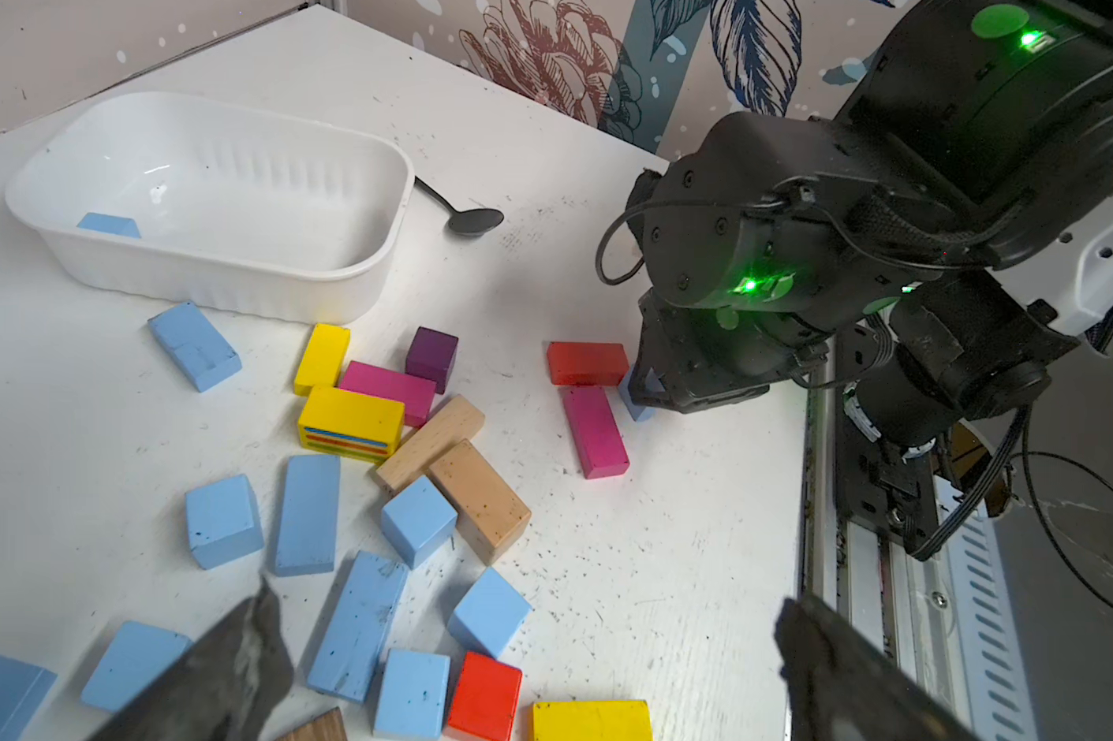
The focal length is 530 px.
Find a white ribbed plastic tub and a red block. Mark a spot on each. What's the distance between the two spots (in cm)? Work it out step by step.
White ribbed plastic tub: at (264, 200), depth ~ 46.2 cm
Red block: at (485, 703), depth ~ 24.5 cm
Offset in the image plane ~ 33.4 cm
Depth offset = 46.2 - 24.5 = 21.7 cm
Distance = sqrt(offset in the image plane**2 + depth offset**2) = sqrt(33.4**2 + 21.7**2) = 39.8 cm
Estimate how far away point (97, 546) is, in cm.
27.9
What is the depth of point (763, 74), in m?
0.616
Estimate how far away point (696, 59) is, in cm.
63.3
